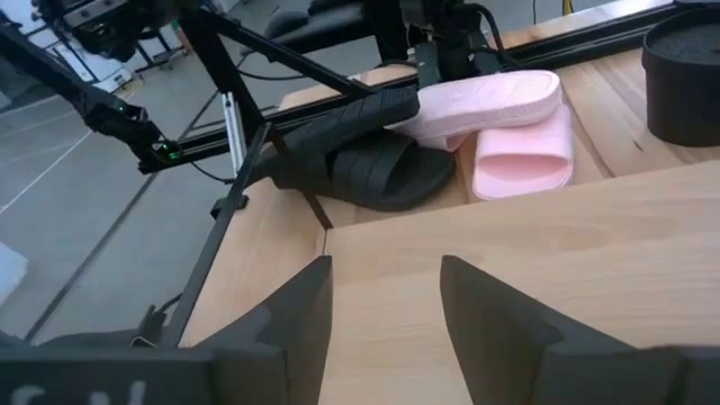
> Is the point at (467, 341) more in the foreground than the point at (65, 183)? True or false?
true
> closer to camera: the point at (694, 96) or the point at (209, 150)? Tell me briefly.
The point at (694, 96) is nearer.
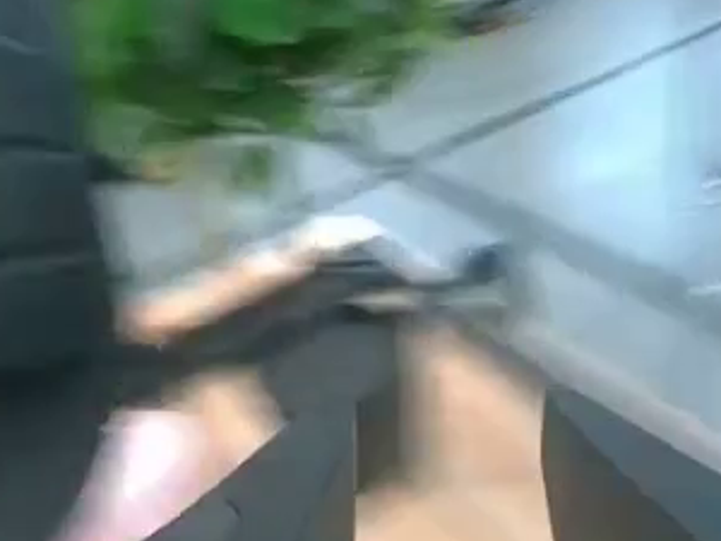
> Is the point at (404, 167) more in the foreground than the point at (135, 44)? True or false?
false
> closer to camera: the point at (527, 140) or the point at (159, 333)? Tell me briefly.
The point at (159, 333) is nearer.
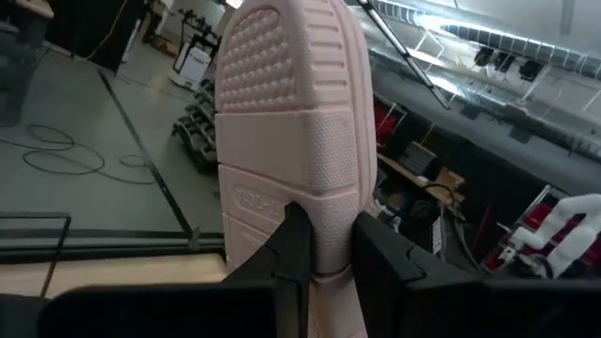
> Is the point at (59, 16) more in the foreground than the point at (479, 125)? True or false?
true
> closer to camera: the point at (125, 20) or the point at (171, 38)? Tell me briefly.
The point at (125, 20) is nearer.
